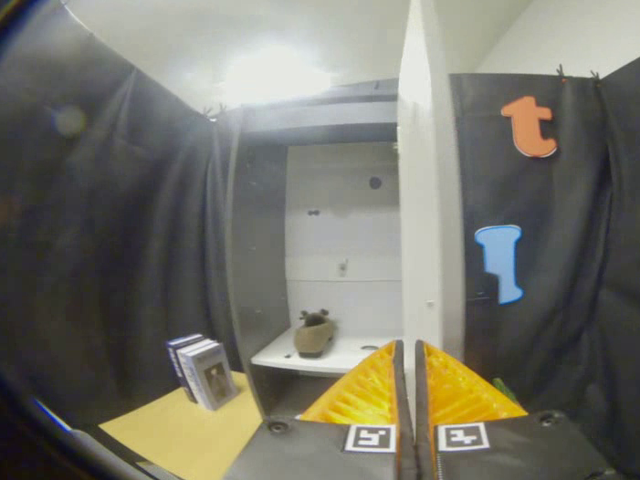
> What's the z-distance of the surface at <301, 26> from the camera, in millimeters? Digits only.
1331
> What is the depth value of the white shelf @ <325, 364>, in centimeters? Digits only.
58.8
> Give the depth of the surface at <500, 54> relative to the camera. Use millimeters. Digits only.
1181
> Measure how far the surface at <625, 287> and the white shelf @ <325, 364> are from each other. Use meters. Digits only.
0.845
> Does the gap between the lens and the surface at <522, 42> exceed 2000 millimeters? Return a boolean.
false
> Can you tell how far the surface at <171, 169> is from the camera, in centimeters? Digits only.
108.6
